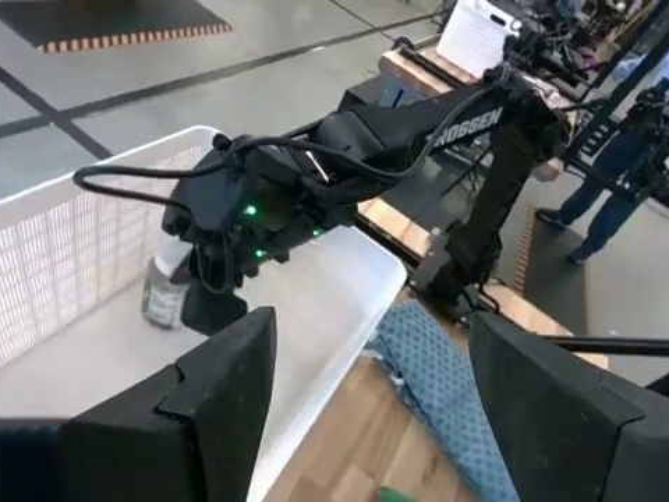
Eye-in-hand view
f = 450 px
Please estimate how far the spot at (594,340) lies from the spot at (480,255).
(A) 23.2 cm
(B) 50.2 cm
(A) 23.2 cm
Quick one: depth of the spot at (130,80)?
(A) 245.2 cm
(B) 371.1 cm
(A) 245.2 cm
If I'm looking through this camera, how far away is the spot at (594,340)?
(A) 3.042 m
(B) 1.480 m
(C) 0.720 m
(C) 0.720 m
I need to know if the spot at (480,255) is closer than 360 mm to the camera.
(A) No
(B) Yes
(A) No
